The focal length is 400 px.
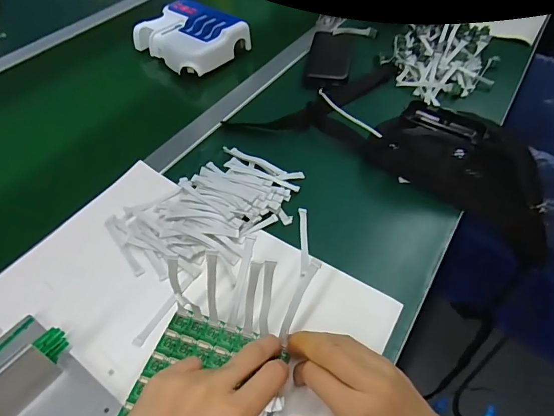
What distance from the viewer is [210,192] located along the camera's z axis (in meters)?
0.481

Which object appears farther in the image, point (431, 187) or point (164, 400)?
point (431, 187)

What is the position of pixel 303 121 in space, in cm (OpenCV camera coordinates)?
(4.0, -13.0, 59.6)

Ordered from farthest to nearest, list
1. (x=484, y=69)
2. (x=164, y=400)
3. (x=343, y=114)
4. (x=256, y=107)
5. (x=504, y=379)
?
(x=504, y=379) > (x=484, y=69) > (x=256, y=107) > (x=343, y=114) > (x=164, y=400)

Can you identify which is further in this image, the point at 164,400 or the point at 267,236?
the point at 267,236

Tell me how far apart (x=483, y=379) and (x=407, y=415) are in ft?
3.408

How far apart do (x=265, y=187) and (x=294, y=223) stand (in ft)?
0.189

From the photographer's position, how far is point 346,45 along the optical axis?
0.724m

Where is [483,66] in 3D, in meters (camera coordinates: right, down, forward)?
(0.360, -0.245, 0.688)

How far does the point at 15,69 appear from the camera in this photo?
740mm

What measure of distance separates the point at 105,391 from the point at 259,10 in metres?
1.378

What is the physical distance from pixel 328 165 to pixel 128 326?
325mm

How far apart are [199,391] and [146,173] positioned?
0.318m

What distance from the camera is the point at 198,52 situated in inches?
25.98

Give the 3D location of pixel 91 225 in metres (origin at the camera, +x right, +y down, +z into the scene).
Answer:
(-0.212, 0.020, 0.452)

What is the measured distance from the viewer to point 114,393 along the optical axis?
336 mm

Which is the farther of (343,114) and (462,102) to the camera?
(462,102)

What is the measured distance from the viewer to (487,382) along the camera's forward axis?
3.744 feet

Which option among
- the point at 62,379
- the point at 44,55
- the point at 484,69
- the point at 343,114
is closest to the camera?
the point at 62,379

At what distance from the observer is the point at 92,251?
43.5 cm

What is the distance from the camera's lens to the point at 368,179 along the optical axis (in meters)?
0.526

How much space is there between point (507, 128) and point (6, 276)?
65.9 cm

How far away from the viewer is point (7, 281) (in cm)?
40.6
